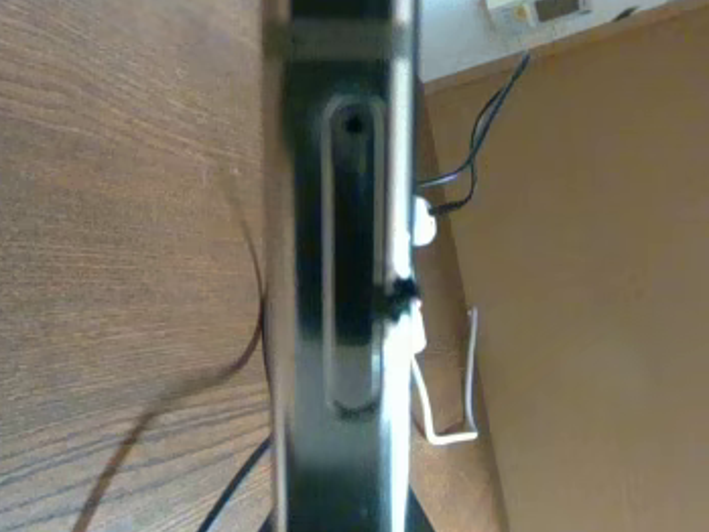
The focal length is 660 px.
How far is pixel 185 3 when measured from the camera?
41.8 cm

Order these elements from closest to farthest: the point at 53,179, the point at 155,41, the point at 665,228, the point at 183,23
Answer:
the point at 53,179 < the point at 155,41 < the point at 183,23 < the point at 665,228

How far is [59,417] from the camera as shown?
0.26 meters

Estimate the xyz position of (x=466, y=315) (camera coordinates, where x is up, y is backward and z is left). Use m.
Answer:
(-0.076, -0.998, -0.169)

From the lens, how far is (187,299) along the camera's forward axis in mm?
355

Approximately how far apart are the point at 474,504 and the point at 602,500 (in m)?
0.22

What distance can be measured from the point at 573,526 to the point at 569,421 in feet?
0.51

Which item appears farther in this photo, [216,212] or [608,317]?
[608,317]

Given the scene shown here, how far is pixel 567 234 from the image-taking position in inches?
37.27

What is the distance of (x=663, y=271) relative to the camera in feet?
2.94

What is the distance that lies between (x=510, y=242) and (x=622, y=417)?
294 millimetres

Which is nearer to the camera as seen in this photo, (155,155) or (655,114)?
(155,155)

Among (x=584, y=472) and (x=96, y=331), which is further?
(x=584, y=472)

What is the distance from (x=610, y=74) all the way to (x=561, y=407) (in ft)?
1.57

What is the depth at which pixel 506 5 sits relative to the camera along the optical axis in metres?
0.81

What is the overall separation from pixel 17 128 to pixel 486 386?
2.730 ft

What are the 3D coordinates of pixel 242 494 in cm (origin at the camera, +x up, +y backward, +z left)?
(-12.7, -36.3, 6.2)

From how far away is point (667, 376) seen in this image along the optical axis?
0.90 m

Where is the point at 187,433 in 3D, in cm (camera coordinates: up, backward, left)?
(-8.5, -33.1, 8.4)

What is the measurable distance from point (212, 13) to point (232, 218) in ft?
0.47

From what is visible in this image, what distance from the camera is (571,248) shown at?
37.22 inches

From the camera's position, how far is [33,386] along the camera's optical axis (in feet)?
0.82

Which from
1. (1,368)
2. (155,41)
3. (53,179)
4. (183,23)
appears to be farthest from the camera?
(183,23)
